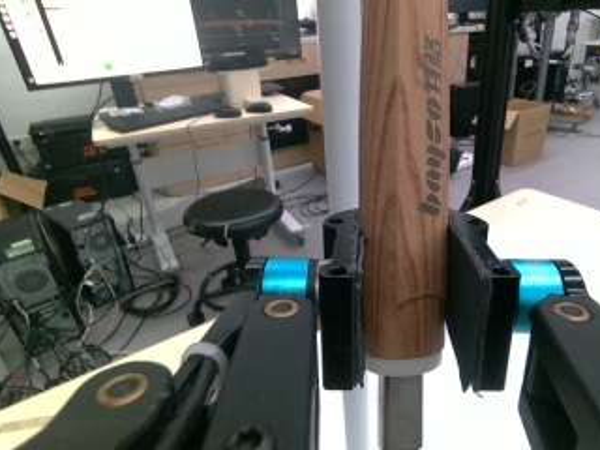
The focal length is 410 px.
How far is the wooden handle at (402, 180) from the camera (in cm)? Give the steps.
Real size ≈ 2.0 cm
Opposite edges: (360, 180), (447, 180)
Size in the image = 447 - 360 = 87 px
Distance from the camera = focal length × real size / size in the image = 410 × 2.0 / 87 = 9.4 cm
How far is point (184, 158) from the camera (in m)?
1.98
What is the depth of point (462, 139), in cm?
349.7
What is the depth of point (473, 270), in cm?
8.0
